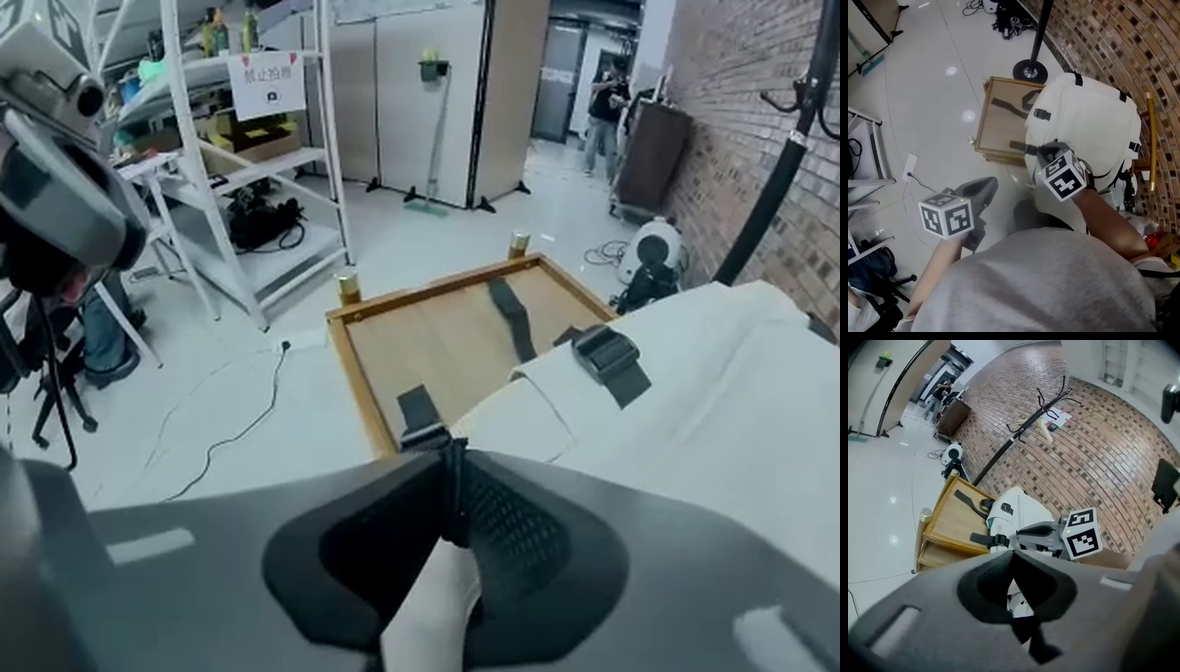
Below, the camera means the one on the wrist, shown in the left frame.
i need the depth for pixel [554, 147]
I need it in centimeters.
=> 367.2 cm.
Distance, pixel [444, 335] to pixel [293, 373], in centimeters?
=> 92.4 cm.
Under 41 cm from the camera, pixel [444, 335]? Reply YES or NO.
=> YES.
